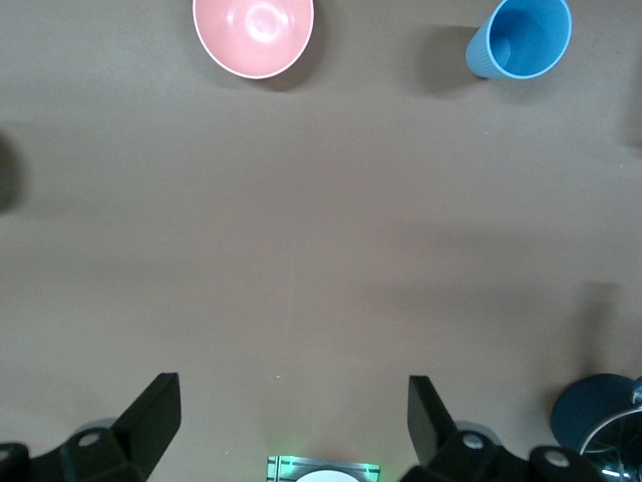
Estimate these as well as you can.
At what distance from the camera does pixel (546, 69) appear (meters)? Leave out the unit.
0.390
At what distance from the camera does pixel (489, 300) appear (meters)? Leave out the unit.
0.574
At what distance from the camera does pixel (199, 403) appear (meters)? Leave out the unit.
0.639
At what distance from the camera does pixel (557, 253) appear (meters)? Leave out the unit.
0.551
At what distance from the camera does pixel (473, 146) appear (meters)? Leave out the unit.
0.513
